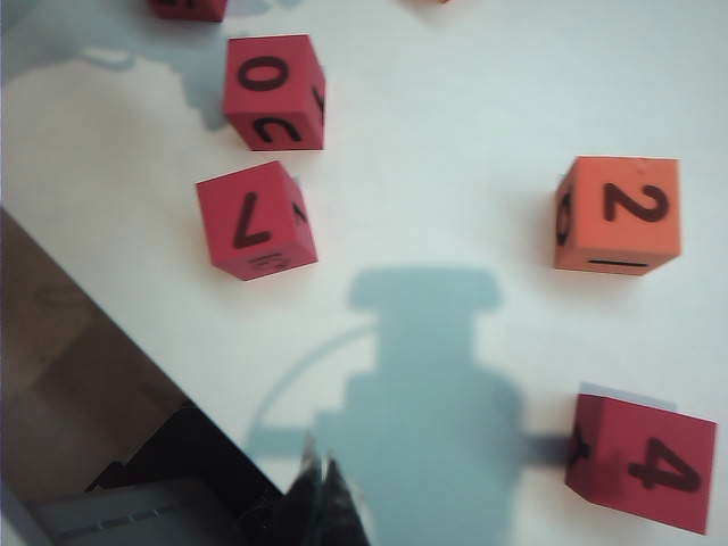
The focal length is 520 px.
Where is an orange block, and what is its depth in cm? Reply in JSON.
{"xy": [618, 204], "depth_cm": 26.6}
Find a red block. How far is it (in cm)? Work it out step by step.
Pixel: (254, 209)
Endpoints: (241, 171), (268, 273)
Apparent span = sqrt((268 - 241)^2 + (273 - 171)^2) = 106 px
True span ≈ 6.5 cm
Distance = focal length * true span / apparent span = 520 * 6.5 / 106 = 31.9 cm
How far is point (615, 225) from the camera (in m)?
0.26
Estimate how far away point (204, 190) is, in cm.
29.7
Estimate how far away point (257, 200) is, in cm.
29.2
